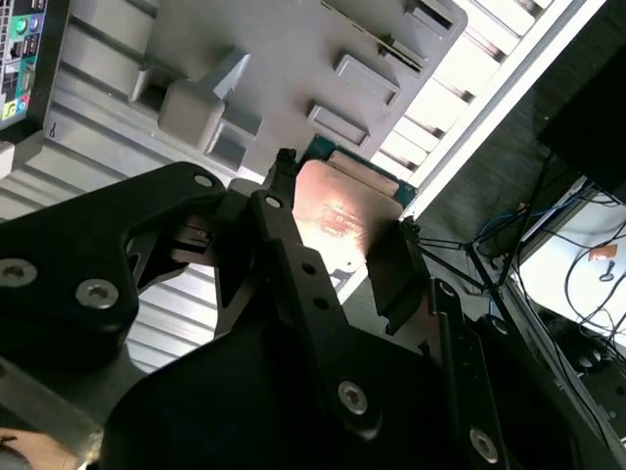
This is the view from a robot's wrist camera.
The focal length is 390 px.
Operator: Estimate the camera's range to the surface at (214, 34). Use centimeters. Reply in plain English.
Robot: The surface at (214, 34) appears at a camera distance of 31.4 centimeters.
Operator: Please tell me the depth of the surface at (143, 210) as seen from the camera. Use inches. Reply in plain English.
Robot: The surface at (143, 210) sits 3.3 inches from the camera.
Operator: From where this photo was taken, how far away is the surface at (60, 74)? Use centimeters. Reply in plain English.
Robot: The surface at (60, 74) lies at roughly 33.8 centimeters from the camera.
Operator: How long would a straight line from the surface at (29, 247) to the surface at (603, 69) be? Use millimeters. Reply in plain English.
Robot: A string stretched from the surface at (29, 247) to the surface at (603, 69) would measure 1454 millimeters.
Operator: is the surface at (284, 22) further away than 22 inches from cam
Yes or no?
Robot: no
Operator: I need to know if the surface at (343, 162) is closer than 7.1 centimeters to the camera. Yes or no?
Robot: no
